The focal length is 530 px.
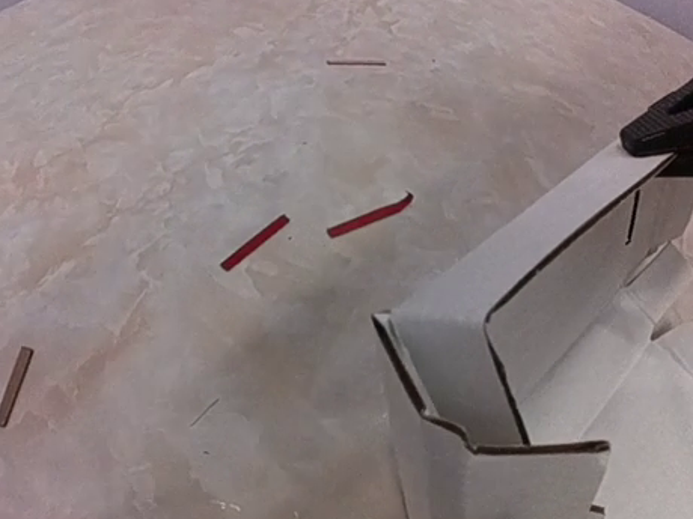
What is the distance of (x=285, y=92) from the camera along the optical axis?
276 millimetres

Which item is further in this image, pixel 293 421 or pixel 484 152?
pixel 484 152

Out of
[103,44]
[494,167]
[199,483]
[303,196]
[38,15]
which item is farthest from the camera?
[38,15]

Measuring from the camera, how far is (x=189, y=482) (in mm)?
144

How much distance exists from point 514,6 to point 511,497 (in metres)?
0.433

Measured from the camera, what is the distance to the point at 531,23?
1.285 ft

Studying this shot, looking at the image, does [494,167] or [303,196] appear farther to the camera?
[494,167]

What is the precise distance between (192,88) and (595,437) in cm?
25.4

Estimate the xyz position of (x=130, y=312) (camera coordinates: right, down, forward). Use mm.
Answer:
(-77, 18, 180)

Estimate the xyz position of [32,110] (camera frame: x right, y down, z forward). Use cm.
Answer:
(-17.3, -8.3, 25.1)

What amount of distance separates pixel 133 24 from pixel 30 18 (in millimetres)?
96

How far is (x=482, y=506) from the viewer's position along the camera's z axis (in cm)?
8.7

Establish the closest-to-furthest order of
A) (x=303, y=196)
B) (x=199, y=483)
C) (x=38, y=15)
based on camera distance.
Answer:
1. (x=199, y=483)
2. (x=303, y=196)
3. (x=38, y=15)

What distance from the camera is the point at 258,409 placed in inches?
6.39

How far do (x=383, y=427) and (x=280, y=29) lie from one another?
10.52 inches

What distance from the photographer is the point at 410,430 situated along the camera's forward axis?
0.095 meters

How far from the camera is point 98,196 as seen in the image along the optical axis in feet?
0.702

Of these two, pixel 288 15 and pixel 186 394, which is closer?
pixel 186 394

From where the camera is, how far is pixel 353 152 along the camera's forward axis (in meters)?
0.248

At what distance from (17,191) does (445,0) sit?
34.1cm

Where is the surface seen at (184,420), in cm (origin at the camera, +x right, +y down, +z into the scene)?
(-5.1, 5.0, 15.7)

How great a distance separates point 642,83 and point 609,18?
0.441ft

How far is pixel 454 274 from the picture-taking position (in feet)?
0.317
